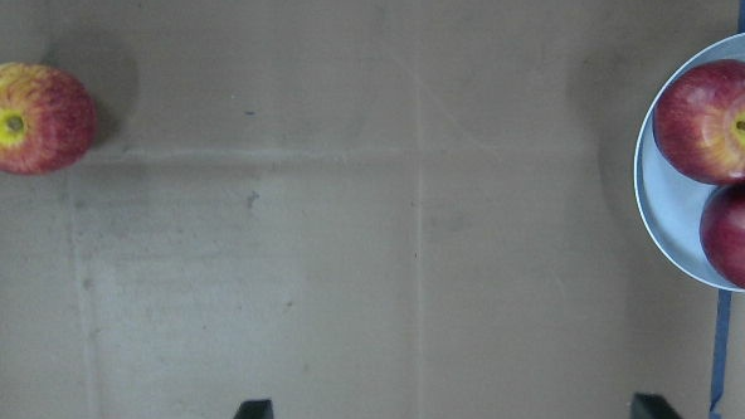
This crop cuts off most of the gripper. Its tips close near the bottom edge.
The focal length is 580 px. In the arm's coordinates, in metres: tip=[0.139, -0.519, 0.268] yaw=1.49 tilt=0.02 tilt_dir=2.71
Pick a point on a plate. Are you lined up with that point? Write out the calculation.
Plate: at (670, 199)
Spot straight below the gripper: (420, 253)
Error right in the image ≈ 0.179 m
Error up in the image ≈ 0.037 m
Image right, in the arm's axes = (cos(yaw), sin(yaw)) = (cos(1.49), sin(1.49)) = (0.081, 0.997)
Image up, in the arm's axes = (-sin(yaw), cos(yaw)) = (-0.997, 0.081)
Move = error right · image right + error up · image up = 0.179 · (0.081, 0.997) + 0.037 · (-0.997, 0.081) = (-0.022, 0.181) m
Goal = tip + move = (0.139, -0.519) + (-0.022, 0.181) = (0.117, -0.338) m
Length of the move = √((-0.022)² + 0.181²) = 0.182 m
Lined up (within 0.02 m)? 0.182 ≥ 0.02, so no
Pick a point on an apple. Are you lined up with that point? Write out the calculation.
Apple: at (725, 115)
Spot straight below the gripper: (420, 253)
Error right in the image ≈ 0.182 m
Error up in the image ≈ 0.092 m
Image right, in the arm's axes = (cos(yaw), sin(yaw)) = (cos(1.49), sin(1.49)) = (0.081, 0.997)
Image up, in the arm's axes = (-sin(yaw), cos(yaw)) = (-0.997, 0.081)
Move = error right · image right + error up · image up = 0.182 · (0.081, 0.997) + 0.092 · (-0.997, 0.081) = (-0.077, 0.189) m
Goal = tip + move = (0.139, -0.519) + (-0.077, 0.189) = (0.062, -0.330) m
Length of the move = √((-0.077)² + 0.189²) = 0.204 m
Lined up (within 0.02 m)? 0.204 ≥ 0.02, so no
